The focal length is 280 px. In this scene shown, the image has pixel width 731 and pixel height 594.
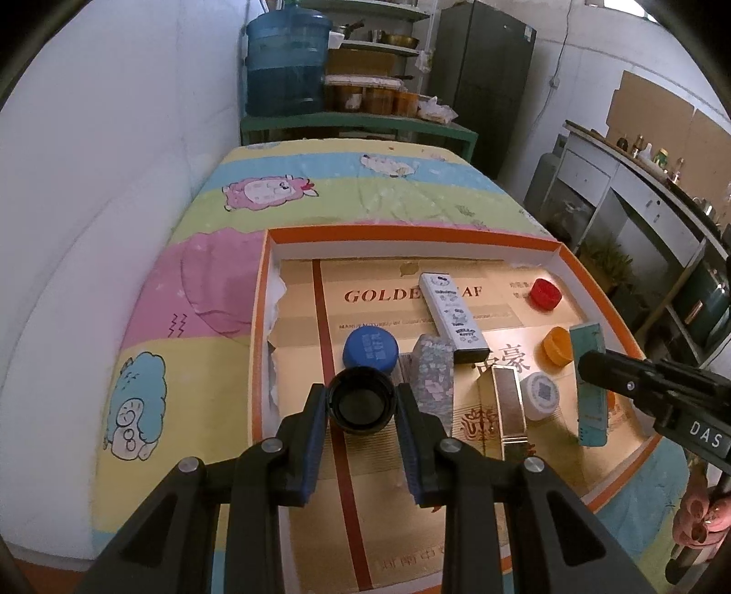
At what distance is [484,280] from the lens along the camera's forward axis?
0.226 metres

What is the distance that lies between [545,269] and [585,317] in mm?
70

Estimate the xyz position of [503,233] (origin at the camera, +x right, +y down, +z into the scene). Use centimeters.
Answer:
(13.1, -7.9, 22.8)

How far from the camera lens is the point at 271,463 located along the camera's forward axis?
0.071 metres

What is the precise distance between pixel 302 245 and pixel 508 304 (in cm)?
17.1

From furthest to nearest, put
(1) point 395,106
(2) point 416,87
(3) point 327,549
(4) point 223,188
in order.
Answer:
(2) point 416,87, (1) point 395,106, (4) point 223,188, (3) point 327,549

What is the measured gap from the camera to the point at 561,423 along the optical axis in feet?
0.468

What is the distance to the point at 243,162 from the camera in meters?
0.385

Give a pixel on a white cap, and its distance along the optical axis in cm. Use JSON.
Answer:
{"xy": [542, 395], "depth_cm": 14.1}

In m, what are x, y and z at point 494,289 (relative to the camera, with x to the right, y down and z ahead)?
(0.113, -0.026, 0.220)

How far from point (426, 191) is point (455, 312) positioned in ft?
0.793

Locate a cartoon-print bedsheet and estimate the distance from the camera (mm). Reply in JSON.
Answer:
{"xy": [320, 192], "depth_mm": 309}

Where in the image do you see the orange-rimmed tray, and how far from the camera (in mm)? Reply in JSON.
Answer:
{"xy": [411, 233], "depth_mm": 215}

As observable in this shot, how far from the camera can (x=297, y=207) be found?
0.280 metres

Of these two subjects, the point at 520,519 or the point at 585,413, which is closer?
the point at 520,519

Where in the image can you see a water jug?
[288,64]

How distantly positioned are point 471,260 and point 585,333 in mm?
133

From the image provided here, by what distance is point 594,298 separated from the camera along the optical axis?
0.207 m

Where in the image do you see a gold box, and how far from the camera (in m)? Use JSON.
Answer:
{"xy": [505, 411], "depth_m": 0.127}

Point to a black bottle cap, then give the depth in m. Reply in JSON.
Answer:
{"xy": [361, 405], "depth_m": 0.123}

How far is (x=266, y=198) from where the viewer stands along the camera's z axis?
29.2cm

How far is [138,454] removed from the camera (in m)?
0.105

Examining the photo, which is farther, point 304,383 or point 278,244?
point 278,244
